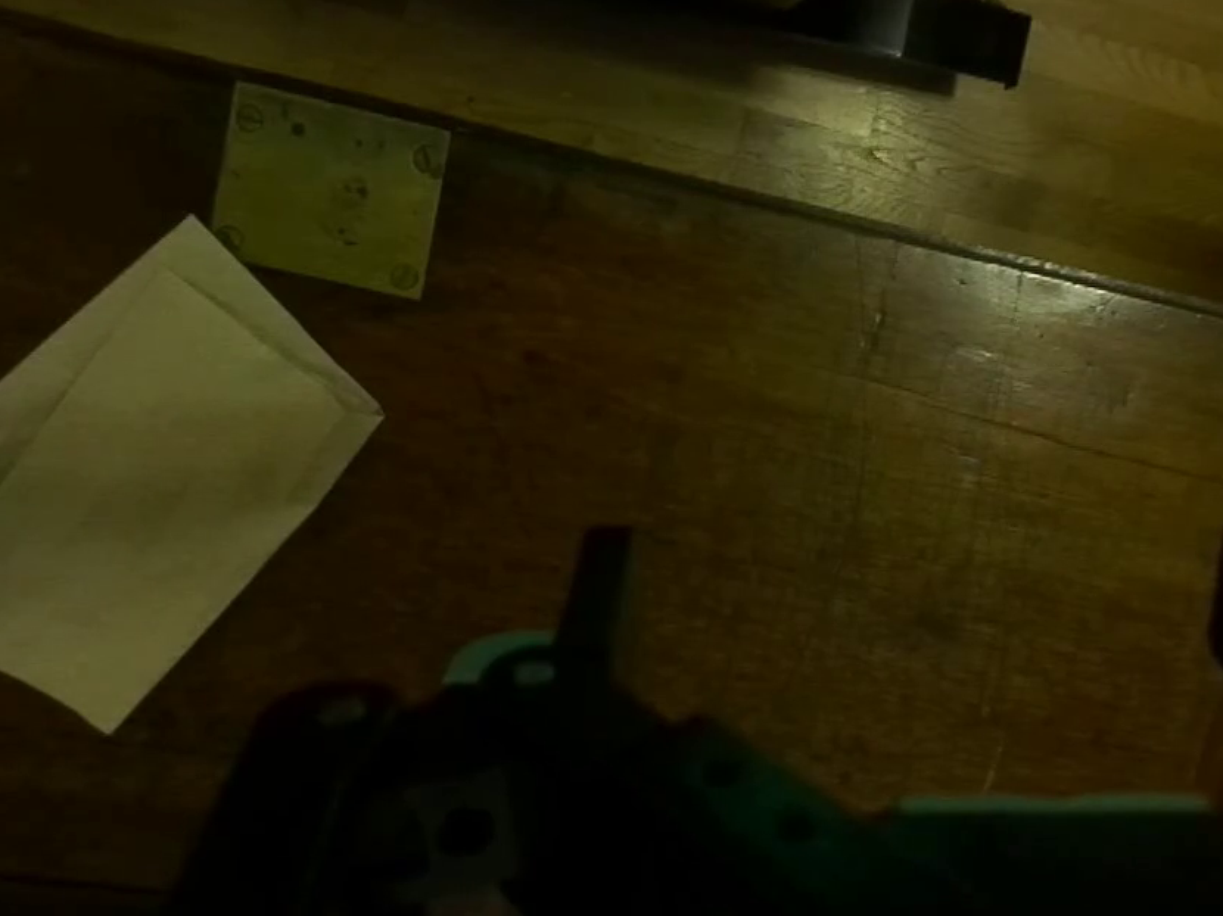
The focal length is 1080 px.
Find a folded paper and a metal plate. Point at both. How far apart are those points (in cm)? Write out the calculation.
Folded paper: pixel (149, 479), depth ≈ 42.2 cm
Metal plate: pixel (333, 190), depth ≈ 41.8 cm
Difference in the image plane ≈ 13.4 cm
Depth difference = 42.2 − 41.8 = 0.4 cm
Distance = √(difference in the image plane² + depth difference²) = √(13.4² + 0.4²) = 13.4 cm
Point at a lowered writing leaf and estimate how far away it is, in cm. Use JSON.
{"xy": [1020, 552], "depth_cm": 49.4}
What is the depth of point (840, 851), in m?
0.083
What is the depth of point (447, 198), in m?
0.425
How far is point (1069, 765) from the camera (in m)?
0.519
